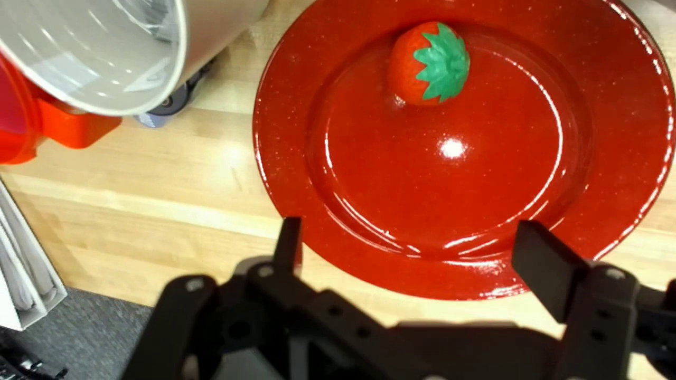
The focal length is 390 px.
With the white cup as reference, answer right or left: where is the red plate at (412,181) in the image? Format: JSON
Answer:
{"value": "right"}
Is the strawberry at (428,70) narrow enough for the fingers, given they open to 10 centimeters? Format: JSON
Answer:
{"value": true}
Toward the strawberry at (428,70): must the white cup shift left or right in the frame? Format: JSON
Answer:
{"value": "right"}
